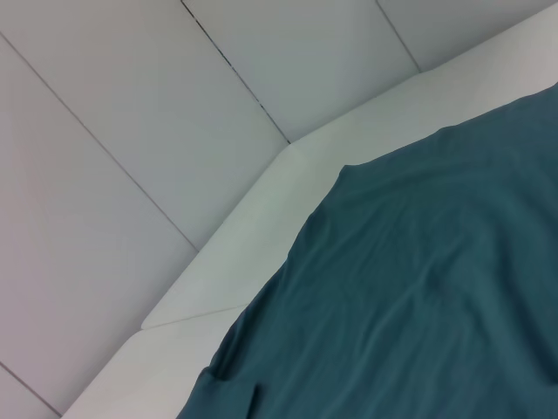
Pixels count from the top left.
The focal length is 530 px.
<question>how far is point [401, 17] from point [506, 201] in real life
Give it in centimetres. Use a full sentence.</question>
<answer>The vector from point [506, 201] to point [401, 17] has a length of 60cm.</answer>
<question>Point [401, 17] is how far from the camera in centimetres? Use a full sentence.</question>
<answer>From the lens, point [401, 17] is about 97cm away.</answer>
<question>How far is point [235, 30] to point [30, 262] in centimetres? Use a full sentence.</question>
<answer>The vector from point [235, 30] to point [30, 262] has a length of 64cm.</answer>
<question>Work out whether point [452, 26] or point [539, 72] is the more distant one. Use a full sentence.</question>
<answer>Between point [452, 26] and point [539, 72], the object deeper in the scene is point [452, 26].</answer>
<question>quick check: point [30, 262] or point [313, 345] closer to cam? Use a full sentence.</question>
<answer>In the comparison between point [30, 262] and point [313, 345], the closer to the camera is point [313, 345].</answer>
<question>Which sits in front relative to the camera, point [235, 30] or point [506, 201]? Use a full sentence.</question>
<answer>Of point [235, 30] and point [506, 201], the shallower in depth is point [506, 201].</answer>
<question>Please compute the straight-line distance between point [313, 345] and point [539, 72]. Give it in centimetres. Use a full sentence.</question>
<answer>The distance from point [313, 345] to point [539, 72] is 45cm.</answer>
